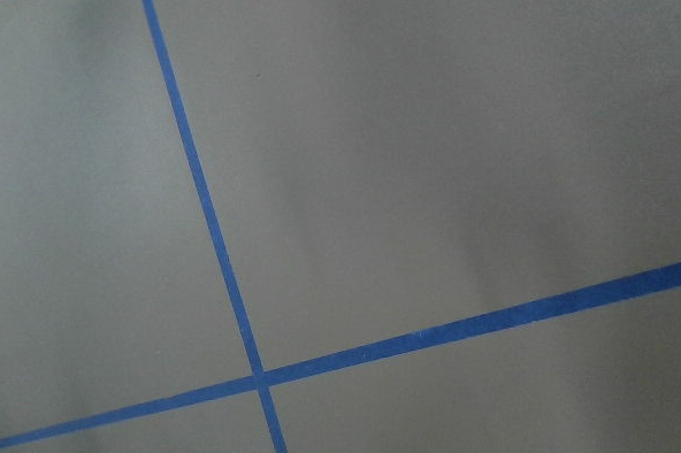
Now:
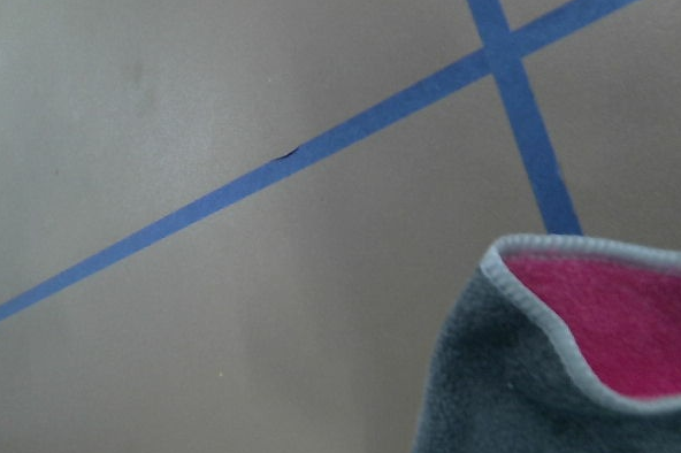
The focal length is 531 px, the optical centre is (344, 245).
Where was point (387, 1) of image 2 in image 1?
[211, 330]
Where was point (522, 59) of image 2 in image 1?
[269, 387]
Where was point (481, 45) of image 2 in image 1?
[251, 373]
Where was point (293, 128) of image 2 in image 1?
[172, 382]
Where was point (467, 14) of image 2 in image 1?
[246, 352]
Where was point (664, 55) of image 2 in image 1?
[319, 404]
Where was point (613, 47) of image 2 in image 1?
[302, 393]
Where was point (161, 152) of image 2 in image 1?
[103, 370]
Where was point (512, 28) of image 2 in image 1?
[264, 370]
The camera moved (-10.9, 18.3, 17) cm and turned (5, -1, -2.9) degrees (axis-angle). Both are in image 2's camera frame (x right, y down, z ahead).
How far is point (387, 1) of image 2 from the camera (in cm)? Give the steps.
Match in image 1: (211, 330)
Lens distortion: small
With the camera's turn undone = (211, 330) rotated by (-5, 1, 2.9) degrees = (213, 371)
Shift in y = 371 − 1 = 370 px
Pixels from centre = 371 − 245 = 126 px
Depth = (focal length × move down − pixels from centre × move ahead) ÷ shift = (531 × 18.3 − 126 × 17) ÷ 370 = (9717.3 − 2142) ÷ 370 = 7575.3 ÷ 370 = 20.5 cm
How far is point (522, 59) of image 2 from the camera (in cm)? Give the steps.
Match in image 1: (269, 387)
Lens distortion: small
With the camera's turn undone = (269, 387) rotated by (-5, 1, 2.9) degrees = (268, 434)
Shift in y = 434 − 59 = 375 px
Pixels from centre = 434 − 245 = 189 px
Depth = (focal length × move down − pixels from centre × move ahead) ÷ shift = (531 × 18.3 − 189 × 17) ÷ 375 = (9717.3 − 3213) ÷ 375 = 6504.3 ÷ 375 = 17.3 cm
